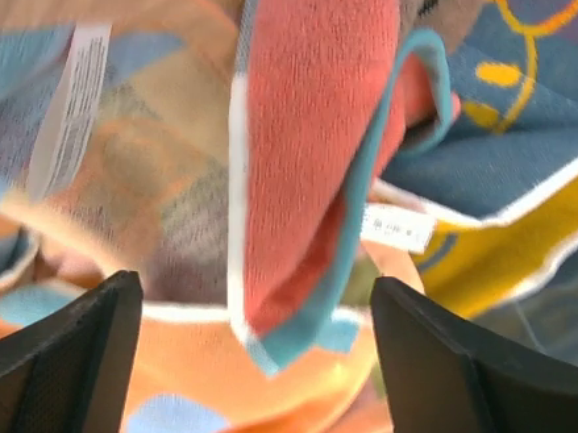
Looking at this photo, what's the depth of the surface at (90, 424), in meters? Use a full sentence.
The depth of the surface at (90, 424) is 0.105 m.
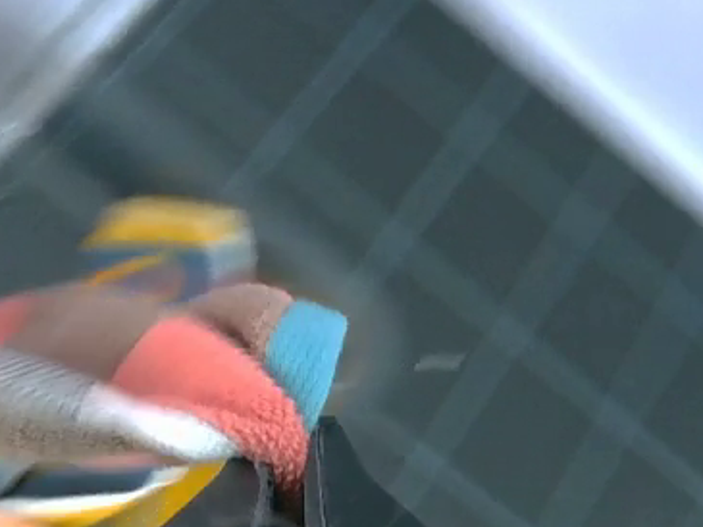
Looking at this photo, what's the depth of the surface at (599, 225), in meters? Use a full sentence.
The depth of the surface at (599, 225) is 0.579 m.
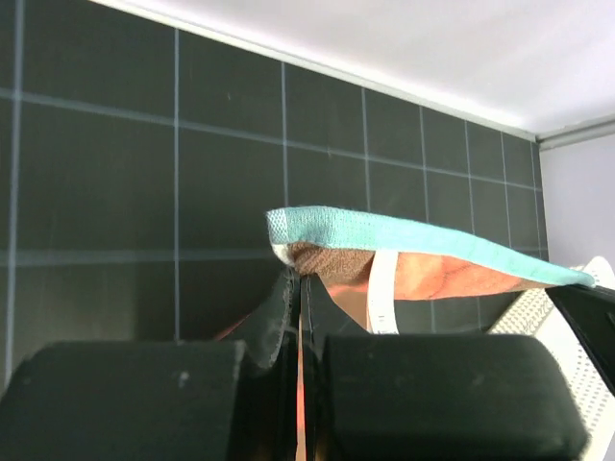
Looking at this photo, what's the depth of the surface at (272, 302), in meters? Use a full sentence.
The depth of the surface at (272, 302) is 0.108 m.
